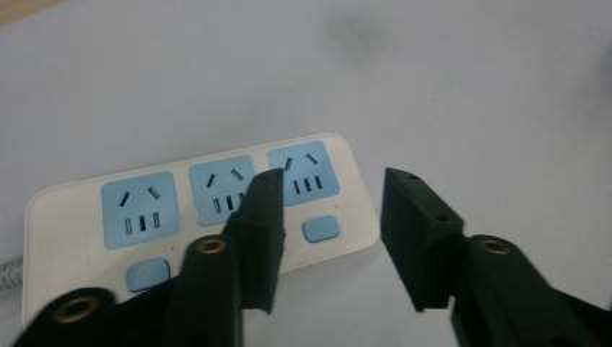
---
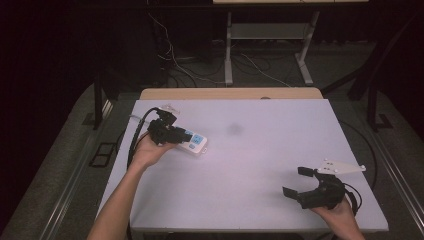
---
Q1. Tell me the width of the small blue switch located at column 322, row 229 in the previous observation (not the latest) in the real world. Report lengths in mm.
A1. 12mm.

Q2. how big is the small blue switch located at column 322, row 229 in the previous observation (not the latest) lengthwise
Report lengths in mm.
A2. 19mm.

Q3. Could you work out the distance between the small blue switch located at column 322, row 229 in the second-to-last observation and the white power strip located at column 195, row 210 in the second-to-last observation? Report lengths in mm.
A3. 65mm.

